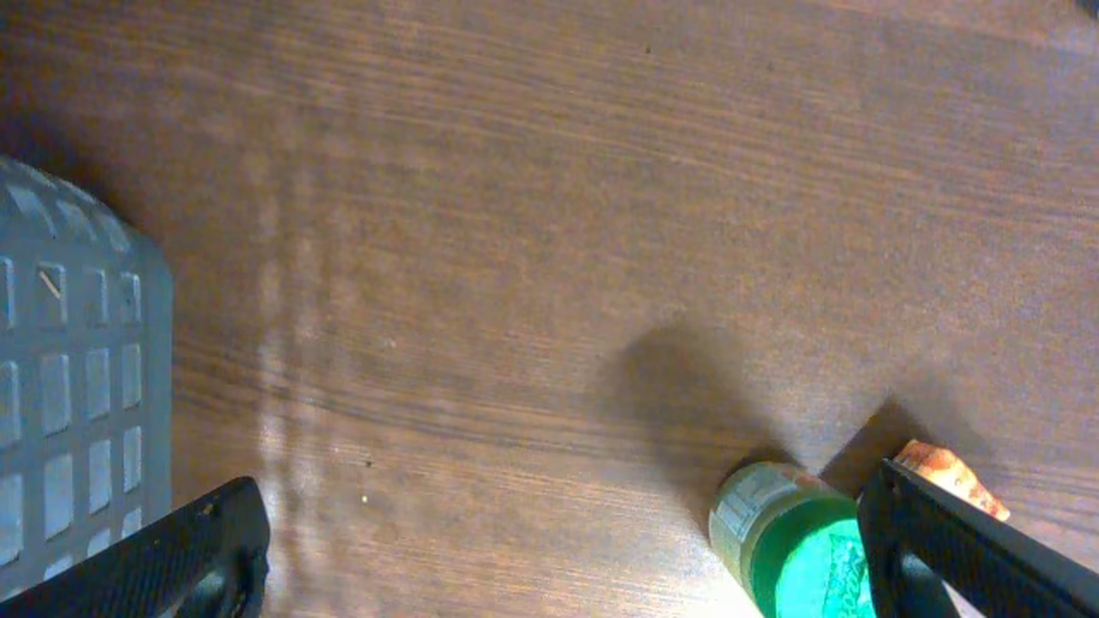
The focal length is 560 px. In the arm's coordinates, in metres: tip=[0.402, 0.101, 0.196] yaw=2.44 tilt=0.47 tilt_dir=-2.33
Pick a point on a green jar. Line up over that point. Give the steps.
Green jar: pixel (783, 526)
Going straight down, the gripper lands at: (536, 379)
Offset right in the picture ≈ 0.105 m
Offset up in the picture ≈ -0.054 m
Picture right, in the arm's axes = (cos(yaw), sin(yaw)) = (cos(2.44), sin(2.44)) = (-0.764, 0.645)
Picture up, in the arm's axes = (-sin(yaw), cos(yaw)) = (-0.645, -0.764)
Move = offset right * picture right + offset up * picture up = 0.105 * (-0.764, 0.645) + (-0.054) * (-0.645, -0.764) = (-0.045, 0.109) m
New position = tip + move = (0.402, 0.101) + (-0.045, 0.109) = (0.357, 0.210) m
Distance to move = sqrt((-0.045)^2 + 0.109^2) = 0.118 m
Lined up to begin with (within 0.02 m)? 0.118 >= 0.02, so no
